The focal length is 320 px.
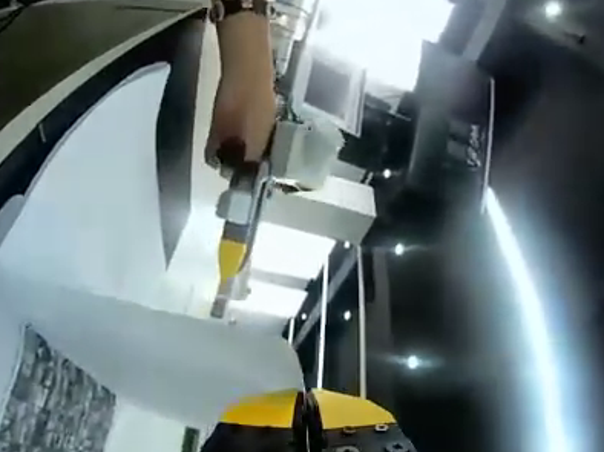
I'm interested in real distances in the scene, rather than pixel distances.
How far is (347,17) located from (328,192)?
2628 mm

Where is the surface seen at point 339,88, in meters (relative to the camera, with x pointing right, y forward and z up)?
(0.130, 1.062, 0.487)

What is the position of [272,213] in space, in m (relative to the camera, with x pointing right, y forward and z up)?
(-0.455, 4.921, 0.187)

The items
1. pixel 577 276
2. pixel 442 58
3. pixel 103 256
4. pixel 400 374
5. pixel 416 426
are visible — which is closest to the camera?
pixel 103 256

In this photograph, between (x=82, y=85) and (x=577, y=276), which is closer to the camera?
(x=82, y=85)

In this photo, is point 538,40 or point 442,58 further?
point 538,40

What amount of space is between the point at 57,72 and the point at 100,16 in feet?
0.373

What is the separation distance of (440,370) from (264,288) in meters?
3.792

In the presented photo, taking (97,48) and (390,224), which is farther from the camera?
(390,224)

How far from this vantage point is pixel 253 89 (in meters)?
0.308

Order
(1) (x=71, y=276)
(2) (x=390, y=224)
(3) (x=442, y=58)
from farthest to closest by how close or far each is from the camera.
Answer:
(2) (x=390, y=224) → (3) (x=442, y=58) → (1) (x=71, y=276)

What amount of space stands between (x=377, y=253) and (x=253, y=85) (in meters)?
4.545

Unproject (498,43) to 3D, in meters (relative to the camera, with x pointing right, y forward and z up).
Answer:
(2.146, 2.652, 2.043)

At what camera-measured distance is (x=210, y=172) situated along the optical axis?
1.906ft

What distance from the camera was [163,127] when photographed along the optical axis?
0.272 meters

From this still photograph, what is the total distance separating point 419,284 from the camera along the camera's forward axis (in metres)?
3.561

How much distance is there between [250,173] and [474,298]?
2.963m

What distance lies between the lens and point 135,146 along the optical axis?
0.215m

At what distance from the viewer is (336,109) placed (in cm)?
104.0

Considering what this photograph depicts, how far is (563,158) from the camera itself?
6.188 feet

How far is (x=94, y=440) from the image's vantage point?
196 mm

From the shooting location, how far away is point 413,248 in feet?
12.690

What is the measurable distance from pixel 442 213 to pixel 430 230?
0.885 ft
